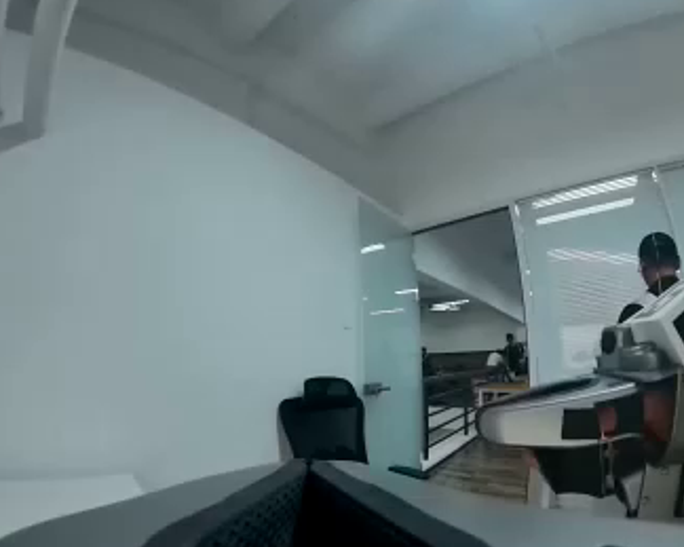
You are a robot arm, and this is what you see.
Q1. Would you say pixel (239, 243) sits under 0.7 m away from the camera?
1) Yes
2) No
A1. 2

Q2. Work out how far pixel (427, 415) is from the camera's viewpoint.
1) 4.84 m
2) 2.59 m
3) 1.39 m
4) 9.02 m
A2. 2

Q3. Can you tell how far pixel (425, 281) is from the camera?
1) 11.83 m
2) 5.89 m
3) 2.93 m
A3. 3

